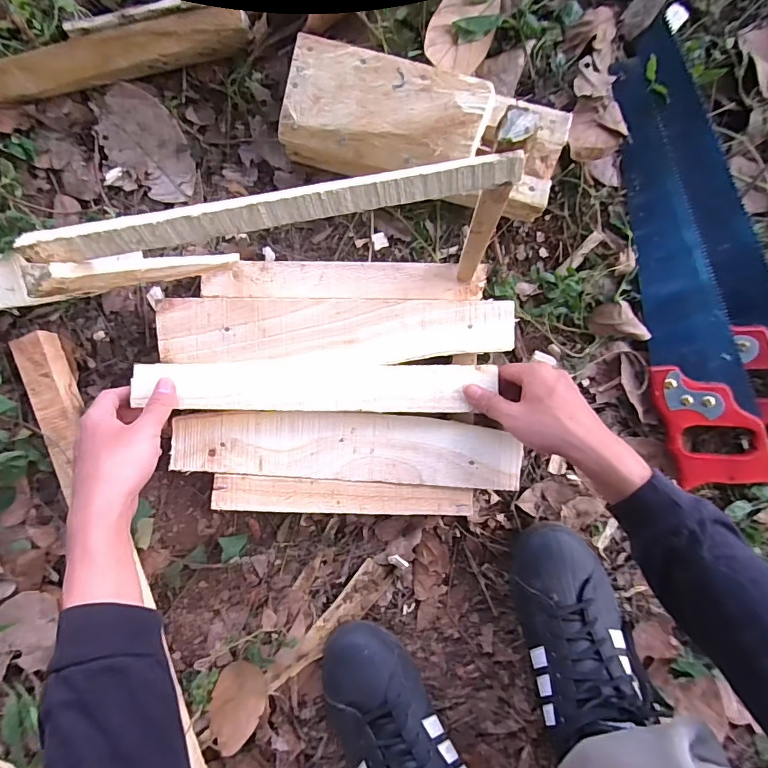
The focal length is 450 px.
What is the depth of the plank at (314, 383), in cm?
43.7
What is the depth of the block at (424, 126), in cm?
44.1
